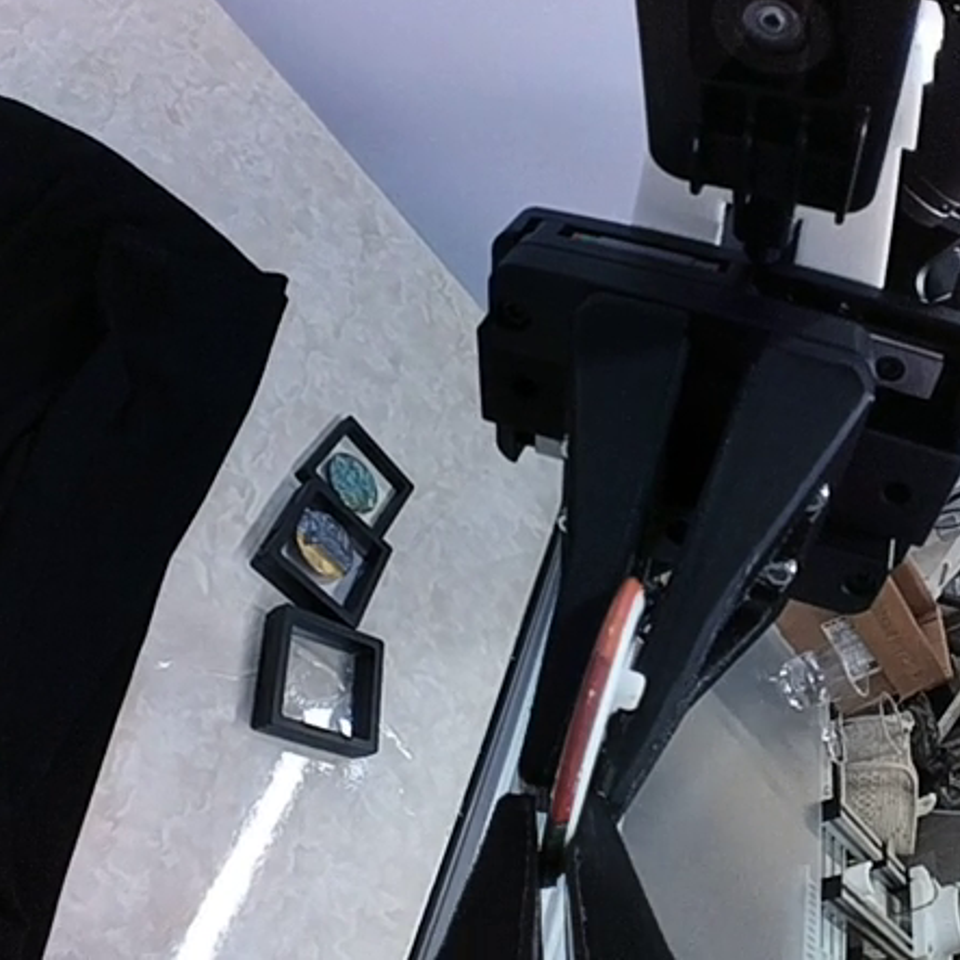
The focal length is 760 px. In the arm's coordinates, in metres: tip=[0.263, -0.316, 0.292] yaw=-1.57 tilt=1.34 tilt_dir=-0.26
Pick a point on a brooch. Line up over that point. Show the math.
Brooch: at (594, 696)
Going straight down, the gripper lands at: (39, 887)
Error right in the picture ≈ -0.007 m (as if seen from straight overhead; perspective puts the point's pixel right of the landing spot)
Error up in the picture ≈ 0.012 m
Picture right, in the arm's axes = (cos(yaw), sin(yaw)) = (cos(-1.57), sin(-1.57)) = (0.001, -1.000)
Picture up, in the arm's axes = (-sin(yaw), cos(yaw)) = (1.000, 0.001)
Move = error right * picture right + error up * picture up = -0.007 * (0.001, -1.000) + 0.012 * (1.000, 0.001) = (0.012, 0.007) m
Goal = tip + move = (0.263, -0.316) + (0.012, 0.007) = (0.275, -0.309) m
Distance to move = sqrt(0.012^2 + 0.007^2) = 0.014 m
Already lined up (within 0.02 m)? 0.014 < 0.02, so yes
